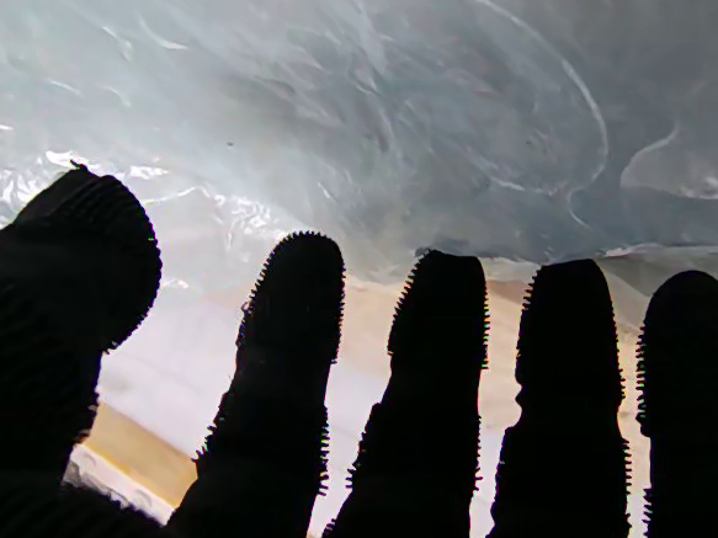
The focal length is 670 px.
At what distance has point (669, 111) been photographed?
0.09m

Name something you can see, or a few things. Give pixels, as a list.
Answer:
- film [371, 12]

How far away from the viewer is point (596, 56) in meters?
0.08

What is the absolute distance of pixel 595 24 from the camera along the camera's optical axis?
0.08m

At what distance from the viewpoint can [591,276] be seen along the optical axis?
0.12 metres

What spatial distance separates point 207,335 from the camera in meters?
0.63

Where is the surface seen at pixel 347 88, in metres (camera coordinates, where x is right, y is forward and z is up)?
(-0.002, 0.118, 0.032)

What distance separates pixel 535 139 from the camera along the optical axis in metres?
0.10

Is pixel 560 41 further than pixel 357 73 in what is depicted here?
No

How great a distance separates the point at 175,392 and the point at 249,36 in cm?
54.2

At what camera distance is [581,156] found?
0.10m

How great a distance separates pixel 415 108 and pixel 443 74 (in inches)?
0.46

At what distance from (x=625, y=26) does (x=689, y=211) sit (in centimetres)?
3.5

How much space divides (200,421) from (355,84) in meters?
0.52

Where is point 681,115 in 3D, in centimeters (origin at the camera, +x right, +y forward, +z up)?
(4.2, 8.6, 2.0)

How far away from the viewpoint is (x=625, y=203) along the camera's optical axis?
0.11 m
